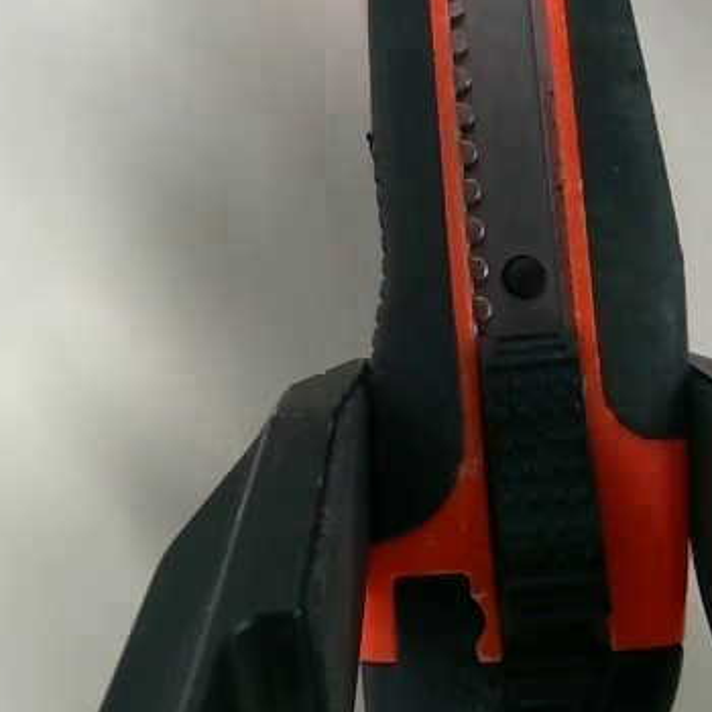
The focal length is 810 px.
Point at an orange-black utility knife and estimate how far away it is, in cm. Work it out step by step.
Position in the image: (525, 584)
Opposite edges: (376, 327), (684, 329)
Size in the image = √((684 − 376)² + (329 − 327)²) = 308 px
True size ≈ 3.4 cm
Distance = focal length × true size ÷ size in the image = 810 × 3.4 ÷ 308 = 8.9 cm
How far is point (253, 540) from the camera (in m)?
0.066
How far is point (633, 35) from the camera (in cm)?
9.8
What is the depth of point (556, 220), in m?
0.091
